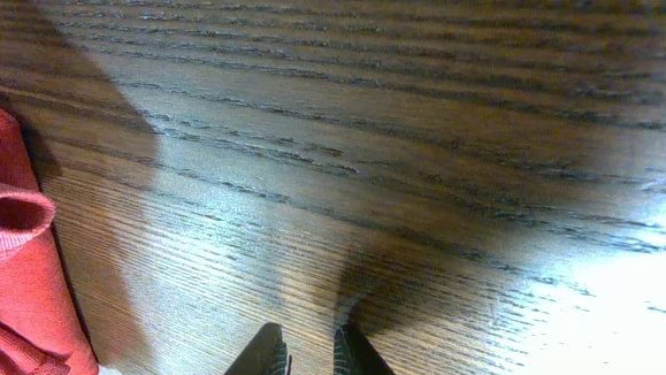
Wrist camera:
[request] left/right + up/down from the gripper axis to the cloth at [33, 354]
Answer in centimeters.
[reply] left: 11.6; down: 5.1
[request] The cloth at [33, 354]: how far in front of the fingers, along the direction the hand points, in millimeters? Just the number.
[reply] 43
